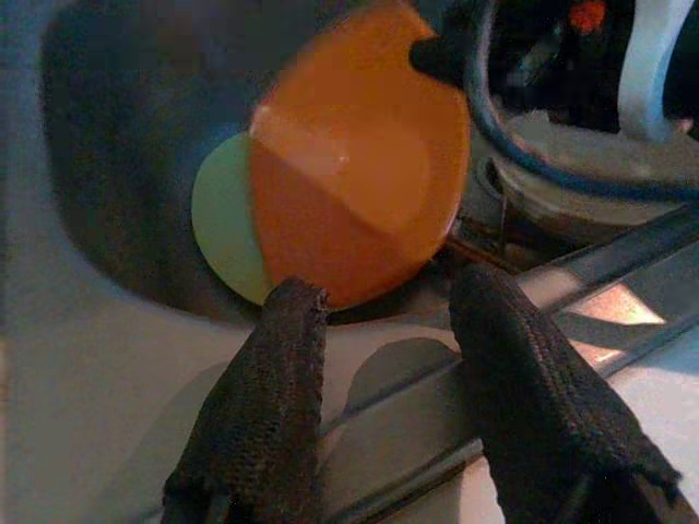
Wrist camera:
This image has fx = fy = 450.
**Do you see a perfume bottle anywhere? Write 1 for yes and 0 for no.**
0

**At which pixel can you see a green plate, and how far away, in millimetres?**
(224,217), 369 mm

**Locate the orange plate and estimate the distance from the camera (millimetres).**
(355,164), 306 mm

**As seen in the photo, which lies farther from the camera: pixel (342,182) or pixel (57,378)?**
pixel (342,182)

